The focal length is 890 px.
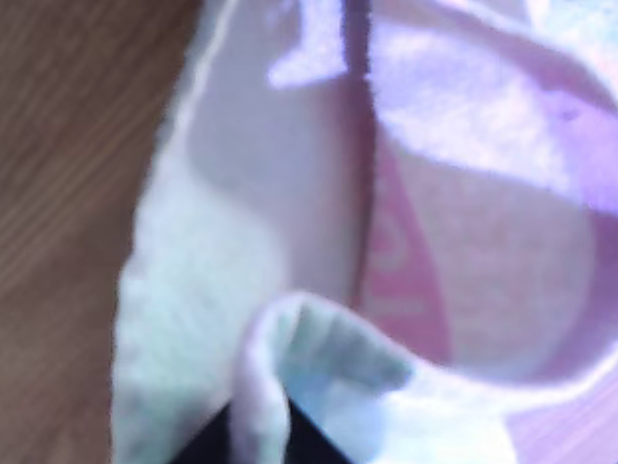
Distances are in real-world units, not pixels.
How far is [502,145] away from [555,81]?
0.014 meters

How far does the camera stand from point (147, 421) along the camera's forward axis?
0.129 m

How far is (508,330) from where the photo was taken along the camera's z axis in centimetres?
15.3

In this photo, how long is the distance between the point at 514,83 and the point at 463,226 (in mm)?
27

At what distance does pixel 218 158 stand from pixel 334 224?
27 mm

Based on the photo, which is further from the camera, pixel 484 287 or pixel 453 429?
pixel 484 287

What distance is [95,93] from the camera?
167mm

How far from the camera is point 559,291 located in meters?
0.149

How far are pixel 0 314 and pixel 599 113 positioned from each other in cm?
12.3

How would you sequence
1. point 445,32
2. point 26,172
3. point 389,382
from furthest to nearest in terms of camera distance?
point 26,172, point 445,32, point 389,382

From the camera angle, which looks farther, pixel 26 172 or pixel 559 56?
pixel 26 172

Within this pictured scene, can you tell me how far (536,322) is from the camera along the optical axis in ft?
0.491

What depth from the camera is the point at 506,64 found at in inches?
5.57

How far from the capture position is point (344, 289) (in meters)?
0.168

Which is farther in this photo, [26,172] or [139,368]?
[26,172]

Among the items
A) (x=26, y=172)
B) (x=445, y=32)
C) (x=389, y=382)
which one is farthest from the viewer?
(x=26, y=172)

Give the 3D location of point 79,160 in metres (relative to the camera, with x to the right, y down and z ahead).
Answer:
(-0.045, -0.014, 0.172)

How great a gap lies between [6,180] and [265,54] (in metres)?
0.059

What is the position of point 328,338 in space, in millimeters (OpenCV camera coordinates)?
(3, 14, 116)

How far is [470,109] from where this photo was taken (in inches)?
5.86

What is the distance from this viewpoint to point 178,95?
14.9cm

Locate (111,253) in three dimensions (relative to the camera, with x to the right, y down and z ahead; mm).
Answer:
(-41, 5, 184)
